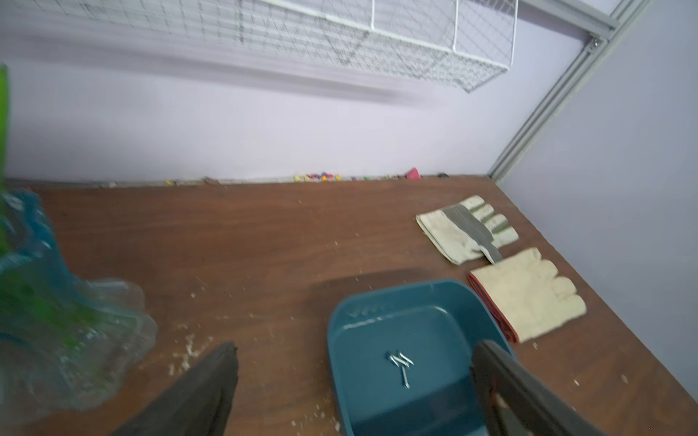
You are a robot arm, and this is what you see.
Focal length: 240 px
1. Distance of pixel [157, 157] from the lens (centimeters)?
About 43 cm from the camera.
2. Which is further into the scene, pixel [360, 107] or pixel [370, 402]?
Probably pixel [360, 107].
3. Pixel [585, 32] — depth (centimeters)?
53 cm, roughly.
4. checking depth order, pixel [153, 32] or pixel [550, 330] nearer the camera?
Pixel [153, 32], by the look of it.
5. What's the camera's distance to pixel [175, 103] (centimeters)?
It's 38 cm away.
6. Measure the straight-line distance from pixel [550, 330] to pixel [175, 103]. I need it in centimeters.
My estimate is 74 cm.
